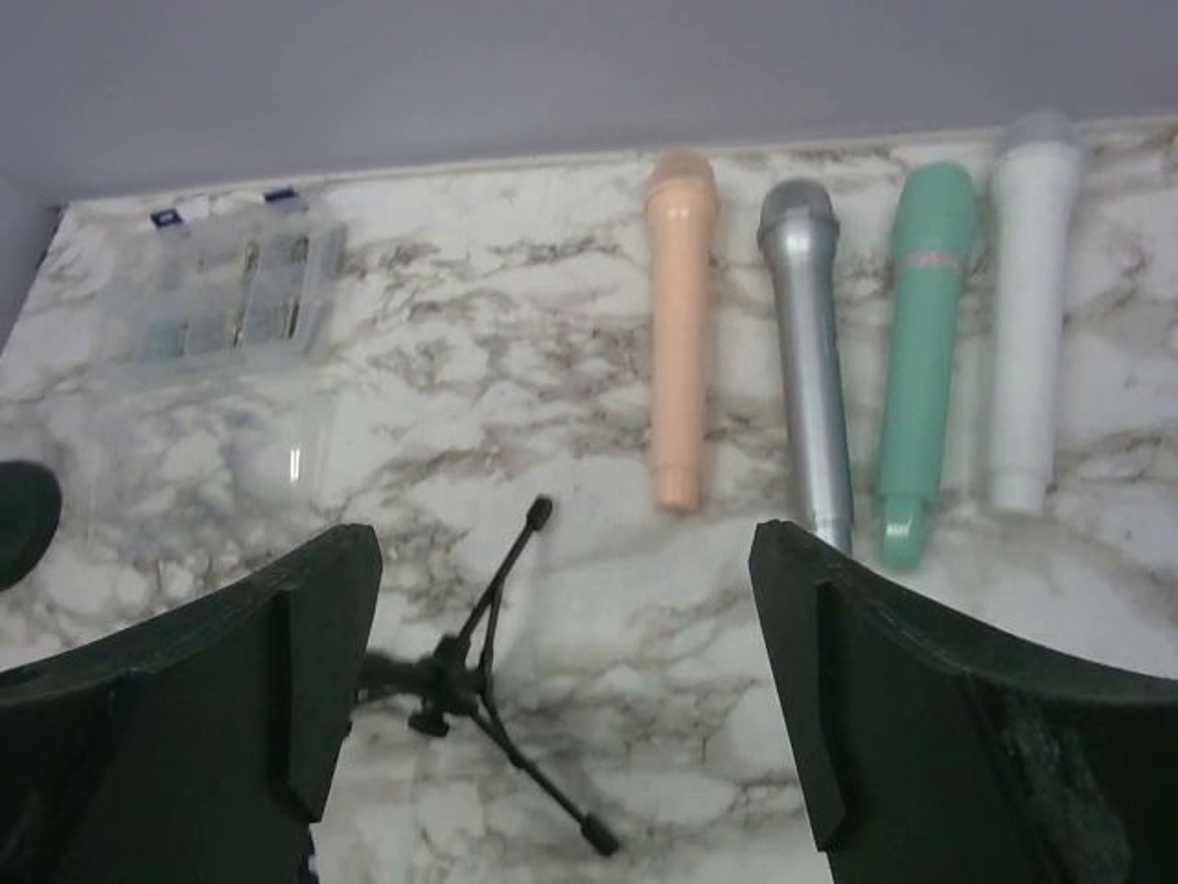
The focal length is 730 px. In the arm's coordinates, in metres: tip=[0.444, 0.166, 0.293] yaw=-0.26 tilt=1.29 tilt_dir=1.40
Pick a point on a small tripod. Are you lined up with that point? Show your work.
Small tripod: at (451, 689)
Where the gripper would land, going straight down: (724, 674)
Error right in the picture: about -0.129 m
Error up in the picture: about -0.009 m
Picture right, in the arm's axes = (cos(yaw), sin(yaw)) = (cos(-0.26), sin(-0.26)) = (0.966, -0.257)
Picture up, in the arm's axes = (-sin(yaw), cos(yaw)) = (0.257, 0.966)
Move = error right * picture right + error up * picture up = -0.129 * (0.966, -0.257) + (-0.009) * (0.257, 0.966) = (-0.127, 0.024) m
New position = tip + move = (0.444, 0.166) + (-0.127, 0.024) = (0.317, 0.190) m
Distance to move = sqrt((-0.127)^2 + 0.024^2) = 0.129 m
Lined up (within 0.02 m)? 0.129 >= 0.02, so no
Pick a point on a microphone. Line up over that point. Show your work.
Microphone: at (681, 197)
Where the gripper would land, going straight down: (724, 674)
Error right in the picture: about 0.002 m
Error up in the picture: about 0.280 m
Picture right, in the arm's axes = (cos(yaw), sin(yaw)) = (cos(-0.26), sin(-0.26)) = (0.966, -0.257)
Picture up, in the arm's axes = (-sin(yaw), cos(yaw)) = (0.257, 0.966)
Move = error right * picture right + error up * picture up = 0.002 * (0.966, -0.257) + 0.280 * (0.257, 0.966) = (0.074, 0.270) m
New position = tip + move = (0.444, 0.166) + (0.074, 0.270) = (0.518, 0.436) m
Distance to move = sqrt(0.074^2 + 0.270^2) = 0.280 m
Lined up before moving (within 0.02 m)? 0.280 >= 0.02, so no
